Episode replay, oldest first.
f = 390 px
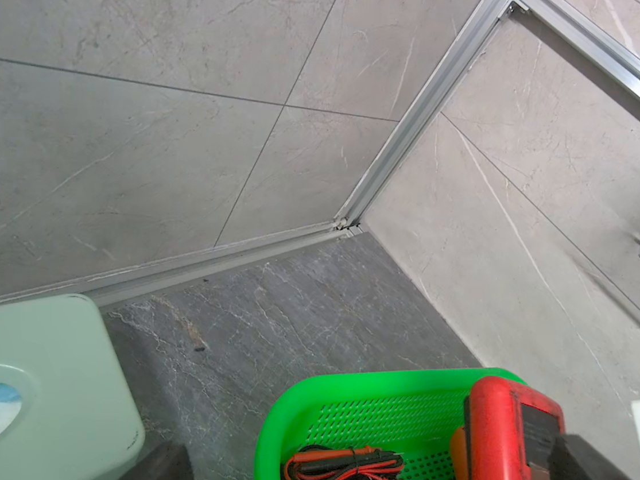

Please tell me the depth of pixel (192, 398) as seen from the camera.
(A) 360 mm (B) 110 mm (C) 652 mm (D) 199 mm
A
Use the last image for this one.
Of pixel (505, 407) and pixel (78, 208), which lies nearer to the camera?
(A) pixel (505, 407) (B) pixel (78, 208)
A
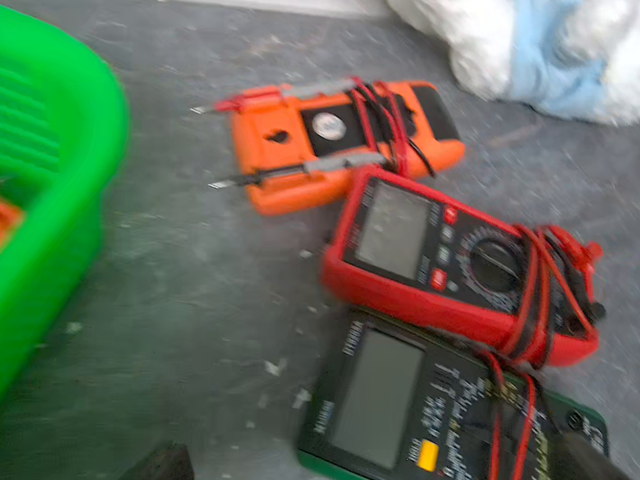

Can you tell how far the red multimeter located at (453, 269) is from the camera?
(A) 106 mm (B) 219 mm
B
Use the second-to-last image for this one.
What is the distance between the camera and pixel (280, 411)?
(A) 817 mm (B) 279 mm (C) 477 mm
B
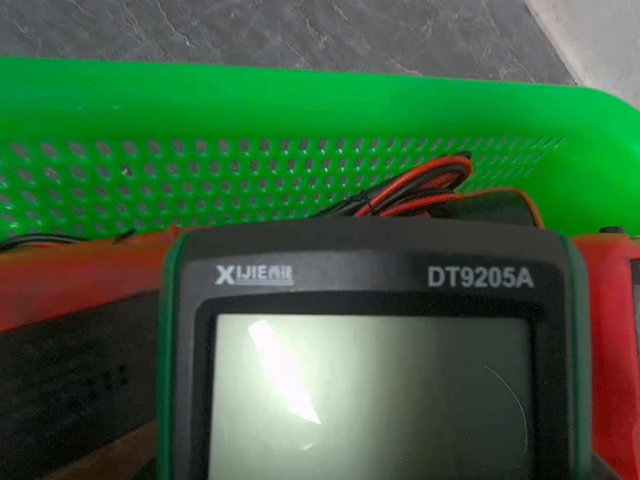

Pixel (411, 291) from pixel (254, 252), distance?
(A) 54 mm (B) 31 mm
B
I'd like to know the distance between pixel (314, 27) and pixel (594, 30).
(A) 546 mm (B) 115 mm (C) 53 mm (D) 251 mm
D
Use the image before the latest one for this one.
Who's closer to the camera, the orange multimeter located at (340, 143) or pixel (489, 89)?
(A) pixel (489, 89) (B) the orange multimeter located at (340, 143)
B
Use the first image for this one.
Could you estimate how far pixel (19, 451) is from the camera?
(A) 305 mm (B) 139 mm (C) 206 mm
C
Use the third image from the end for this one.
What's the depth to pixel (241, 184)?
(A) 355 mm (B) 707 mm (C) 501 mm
C
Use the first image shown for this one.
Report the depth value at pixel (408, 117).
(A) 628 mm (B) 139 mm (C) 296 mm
A
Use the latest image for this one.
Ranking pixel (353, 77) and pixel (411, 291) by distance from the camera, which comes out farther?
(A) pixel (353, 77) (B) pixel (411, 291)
A
